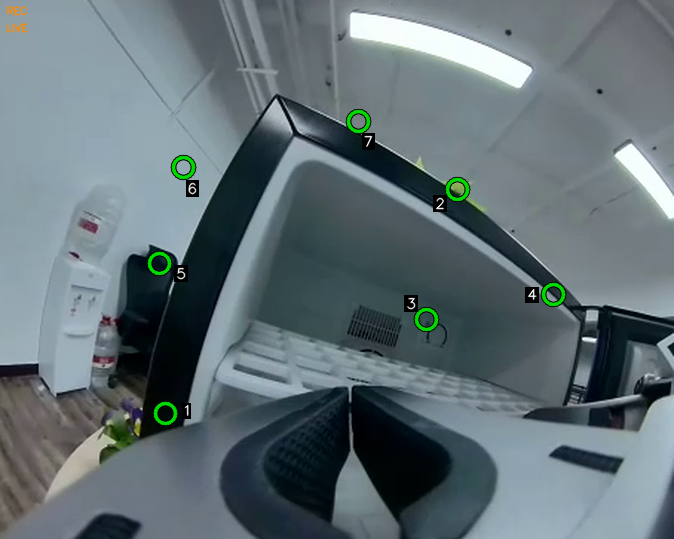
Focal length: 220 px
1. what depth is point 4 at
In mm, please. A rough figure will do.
172 mm.
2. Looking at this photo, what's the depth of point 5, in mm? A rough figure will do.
1720 mm.
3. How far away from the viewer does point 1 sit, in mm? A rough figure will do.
80 mm.
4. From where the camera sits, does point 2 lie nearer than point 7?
Yep.
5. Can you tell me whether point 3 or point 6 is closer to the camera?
Point 3.
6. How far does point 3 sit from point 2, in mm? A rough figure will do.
219 mm.
